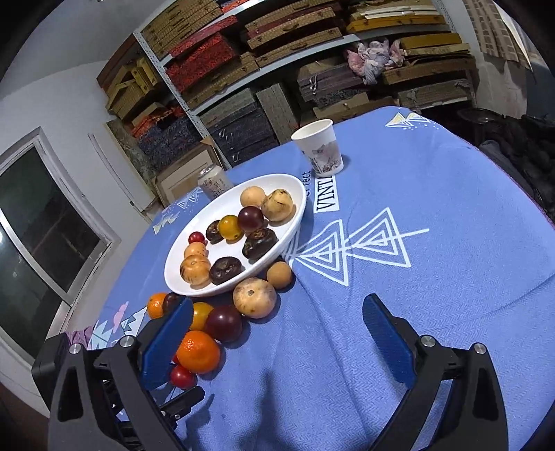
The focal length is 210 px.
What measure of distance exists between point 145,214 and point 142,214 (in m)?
0.033

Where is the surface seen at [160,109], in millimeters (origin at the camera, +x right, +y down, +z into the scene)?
(-996, -1075, 1368)

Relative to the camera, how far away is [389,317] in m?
0.084

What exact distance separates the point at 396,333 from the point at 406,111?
518mm

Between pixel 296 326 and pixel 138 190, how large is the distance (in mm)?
1719

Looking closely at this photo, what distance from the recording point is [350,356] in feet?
0.441

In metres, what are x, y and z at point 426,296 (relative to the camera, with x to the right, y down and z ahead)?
(0.120, 0.048, 0.139)

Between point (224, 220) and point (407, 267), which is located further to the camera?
point (224, 220)

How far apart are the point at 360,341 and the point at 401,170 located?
24.1 centimetres

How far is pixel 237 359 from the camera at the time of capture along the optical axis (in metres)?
0.185

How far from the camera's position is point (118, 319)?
0.359 metres

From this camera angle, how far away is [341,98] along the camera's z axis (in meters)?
1.029

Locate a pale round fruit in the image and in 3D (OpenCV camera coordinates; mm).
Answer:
(255, 297), at (-22, 58, 201)

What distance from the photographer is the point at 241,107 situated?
3.814 ft

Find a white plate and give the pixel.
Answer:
(172, 269)

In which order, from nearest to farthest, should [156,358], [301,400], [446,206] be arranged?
1. [156,358]
2. [301,400]
3. [446,206]

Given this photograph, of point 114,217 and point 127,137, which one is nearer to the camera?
point 114,217

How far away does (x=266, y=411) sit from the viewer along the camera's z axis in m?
0.133

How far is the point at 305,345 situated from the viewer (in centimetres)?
16.7
